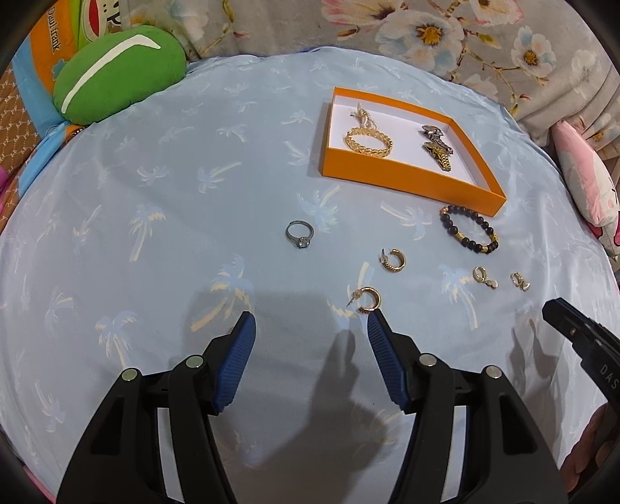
(1) Say the depth of the point at (131,255). (in inches) Reply in plain English.
Solution: In camera coordinates, the point at (131,255) has a depth of 5.9 in.
(2) The point at (252,443) or the point at (267,99): which one is nearer the camera? Reply in plain English.
Solution: Between the point at (252,443) and the point at (267,99), the one closer to the camera is the point at (252,443).
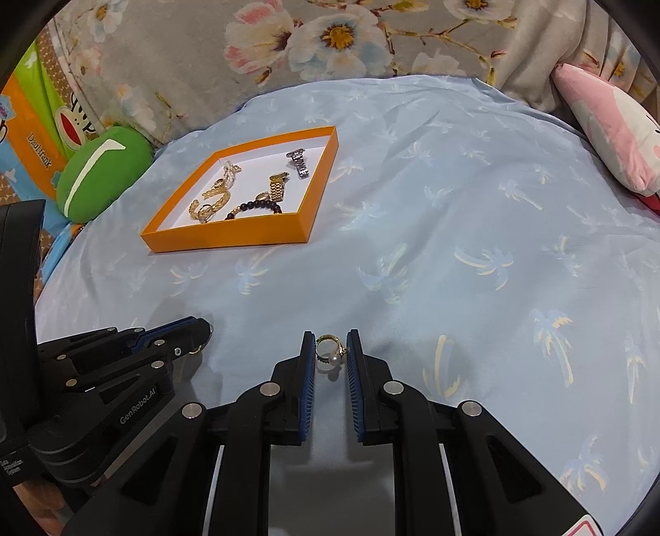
(3) Say the depth of the point at (194,269). (in inches) Reply in plain English.
Solution: In camera coordinates, the point at (194,269) has a depth of 8.7 in.
(4) The point at (253,188) or the point at (491,404): which one is nearer the camera? Reply in plain English.
Solution: Between the point at (253,188) and the point at (491,404), the one closer to the camera is the point at (491,404).
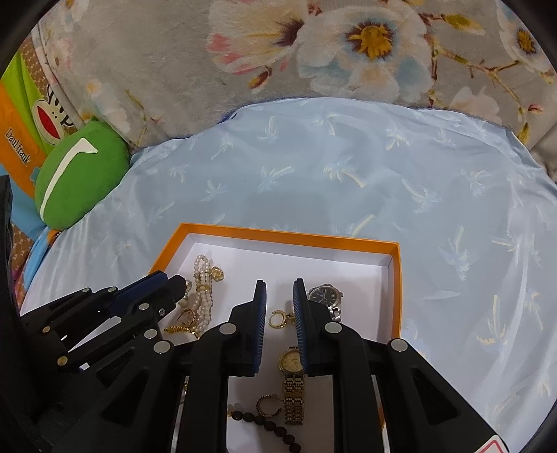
(5) Say the depth of the point at (102,173). (in inches) Reply in plain English.
Solution: In camera coordinates, the point at (102,173) has a depth of 15.4 in.
(6) The point at (417,125) or the point at (411,340): which one is nearer the camera? Reply in plain English.
Solution: Between the point at (417,125) and the point at (411,340), the one closer to the camera is the point at (411,340).
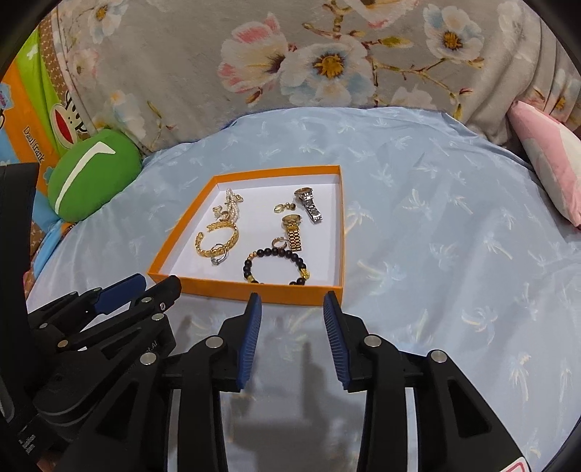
(7) Say the depth of the point at (401,346). (in inches) Reply in plain English.
Solution: In camera coordinates, the point at (401,346) has a depth of 6.0 in.
(8) The point at (171,149) or the point at (404,180): which one is nearer the camera? Reply in plain English.
Solution: Between the point at (171,149) and the point at (404,180), the one closer to the camera is the point at (404,180).
